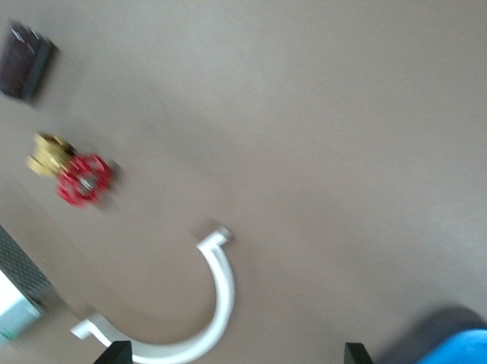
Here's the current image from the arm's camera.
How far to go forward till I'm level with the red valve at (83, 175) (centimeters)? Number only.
16.0
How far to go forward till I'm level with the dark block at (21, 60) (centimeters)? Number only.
16.7
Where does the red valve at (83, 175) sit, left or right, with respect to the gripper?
left
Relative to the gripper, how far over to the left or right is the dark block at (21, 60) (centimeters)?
left: 20.0
